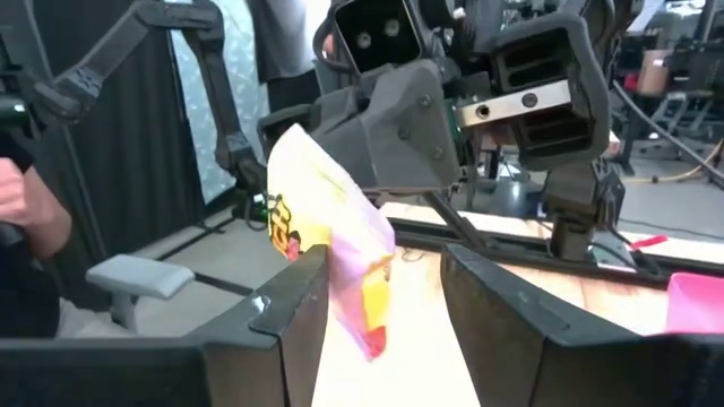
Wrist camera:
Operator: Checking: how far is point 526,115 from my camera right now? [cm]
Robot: 16.3 cm
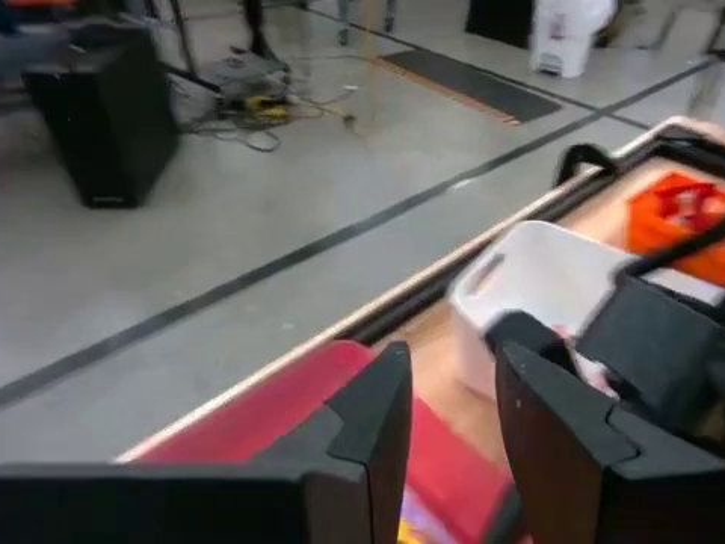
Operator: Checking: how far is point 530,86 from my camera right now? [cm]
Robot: 332.8 cm
